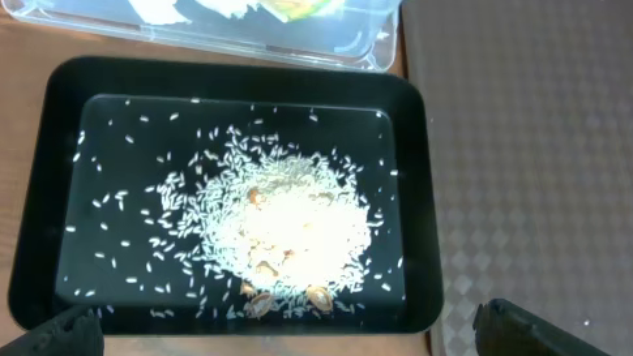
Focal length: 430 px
Looking at this photo, would you say pixel column 384, row 305 is nearer to the camera than pixel column 411, row 68? Reply YES or NO.
=> YES
Pixel column 544, row 17 and pixel column 249, row 262: which is further from the camera?
=> pixel column 544, row 17
How far is pixel column 534, row 30 from where the picture was taken in meters? Digits only.
=> 0.415
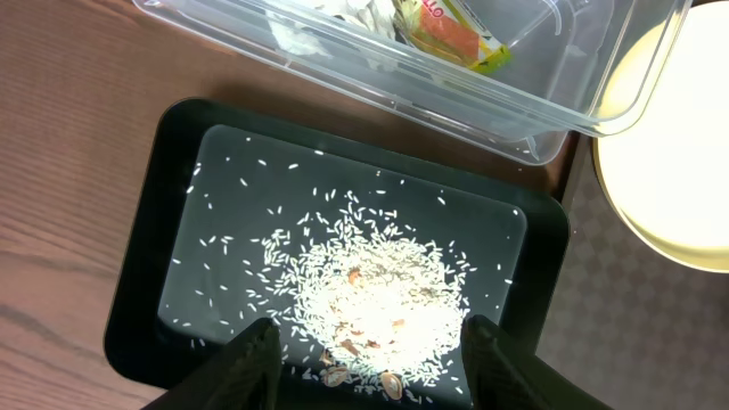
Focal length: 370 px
How far is pixel column 709, row 171 from where the picture was taken in meters? Digits only.
=> 0.270
